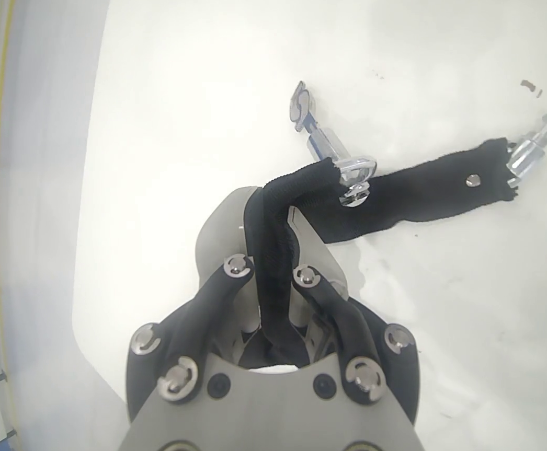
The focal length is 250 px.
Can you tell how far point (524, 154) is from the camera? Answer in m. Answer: Point (524, 154) lies at roughly 0.116m from the camera.
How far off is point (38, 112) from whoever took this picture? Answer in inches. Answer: The camera is separated from point (38, 112) by 61.3in.
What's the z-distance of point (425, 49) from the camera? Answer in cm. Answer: Point (425, 49) appears at a camera distance of 13.7cm.
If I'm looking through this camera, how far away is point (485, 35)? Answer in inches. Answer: The z-distance from the camera to point (485, 35) is 4.8in.
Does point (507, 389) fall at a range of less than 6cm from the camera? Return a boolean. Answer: false
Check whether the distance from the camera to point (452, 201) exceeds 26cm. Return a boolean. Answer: false
